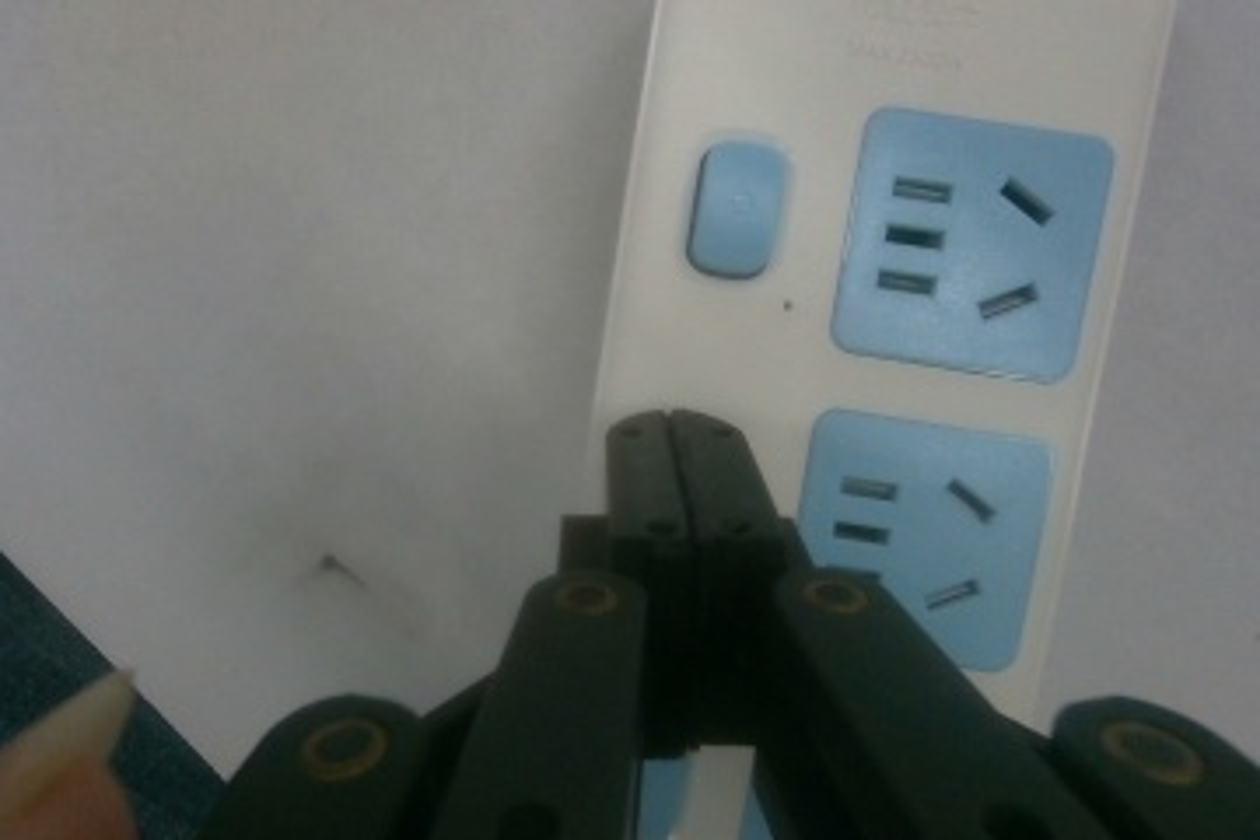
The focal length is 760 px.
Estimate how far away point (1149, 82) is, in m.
0.104
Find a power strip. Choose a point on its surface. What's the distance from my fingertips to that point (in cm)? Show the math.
Where the fingertips would meet: pixel (660, 464), depth ≈ 11.2 cm
Power strip: pixel (887, 173), depth ≈ 10.6 cm
Forward = object depth − fingertip depth = 10.6 − 11.2 = -0.6 cm
Right of the fingertips ≈ 3.1 cm
Down from the fingertips ≈ -4.1 cm
Distance = √(forward² + right² + down²) = √((-0.6)² + 3.1² + (-4.1)²) = 5.2 cm
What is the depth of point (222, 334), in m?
0.140
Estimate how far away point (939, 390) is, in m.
0.108
